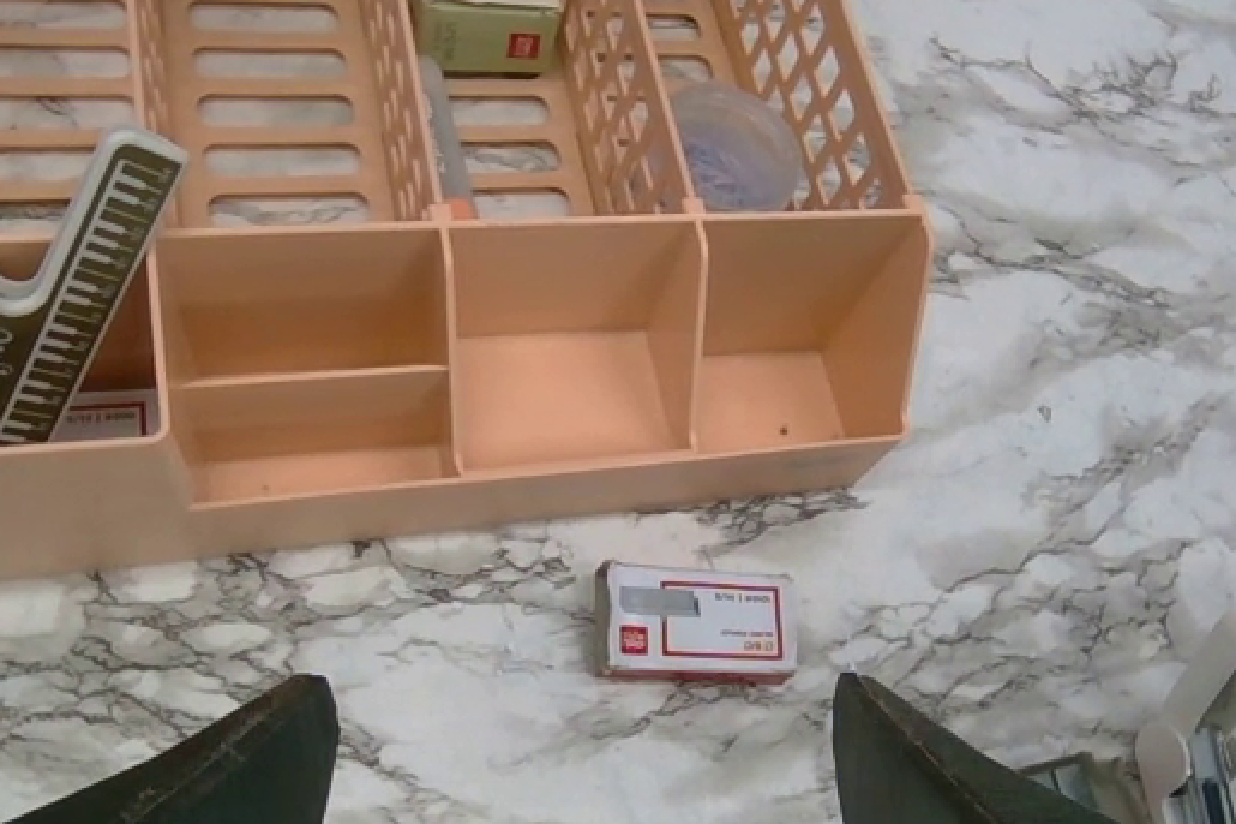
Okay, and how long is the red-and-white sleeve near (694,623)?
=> 6.9 centimeters
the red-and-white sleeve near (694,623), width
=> 3.8 centimeters
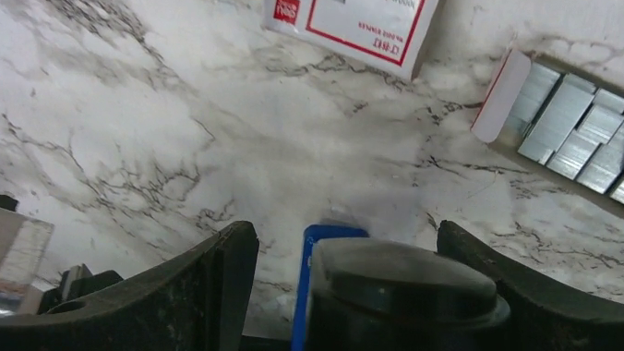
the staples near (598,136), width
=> 1.2 centimeters
